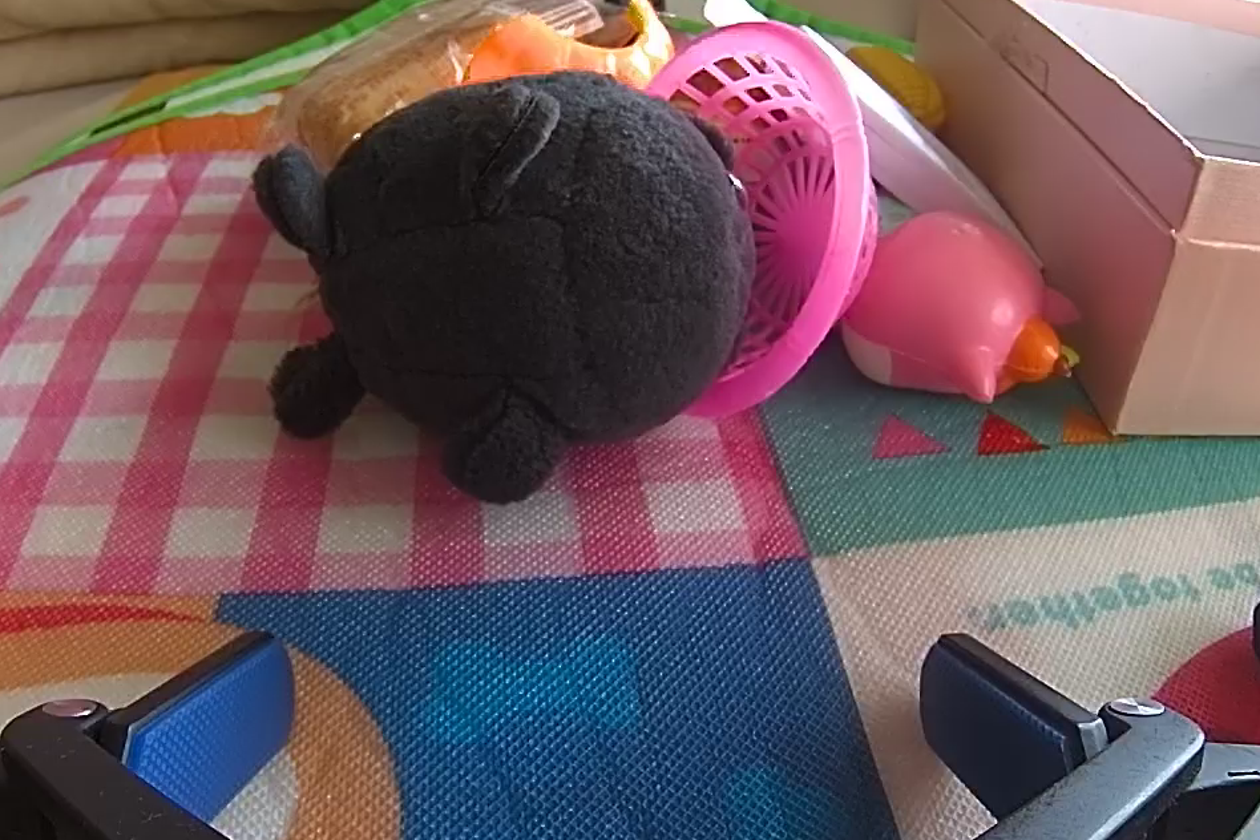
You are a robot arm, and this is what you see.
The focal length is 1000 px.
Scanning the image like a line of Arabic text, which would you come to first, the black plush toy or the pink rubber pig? The pink rubber pig
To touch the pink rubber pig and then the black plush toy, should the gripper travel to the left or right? Left
